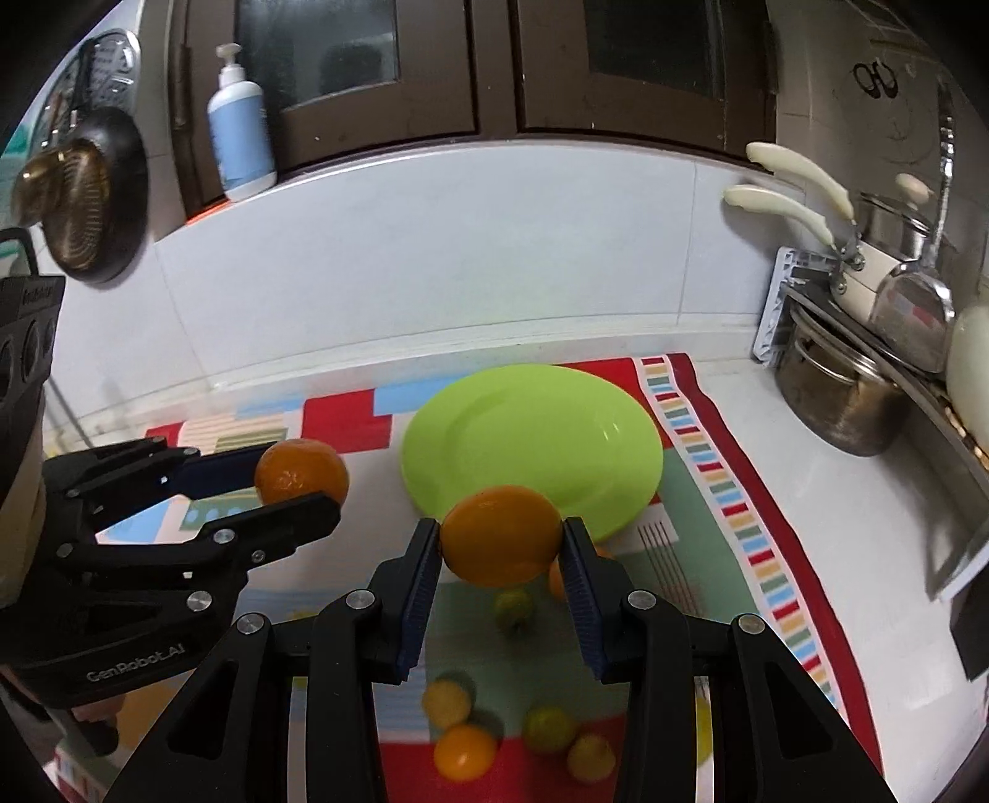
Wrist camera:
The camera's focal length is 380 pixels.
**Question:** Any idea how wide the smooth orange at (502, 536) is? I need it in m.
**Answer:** Around 0.036 m.

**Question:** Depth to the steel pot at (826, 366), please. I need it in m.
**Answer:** Around 0.285 m.

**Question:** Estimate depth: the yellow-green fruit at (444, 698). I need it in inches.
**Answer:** Around 6.6 in.

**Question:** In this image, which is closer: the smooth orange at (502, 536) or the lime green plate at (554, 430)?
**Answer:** The smooth orange.

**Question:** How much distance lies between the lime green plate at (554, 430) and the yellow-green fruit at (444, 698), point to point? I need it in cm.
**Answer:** Around 24.4 cm.

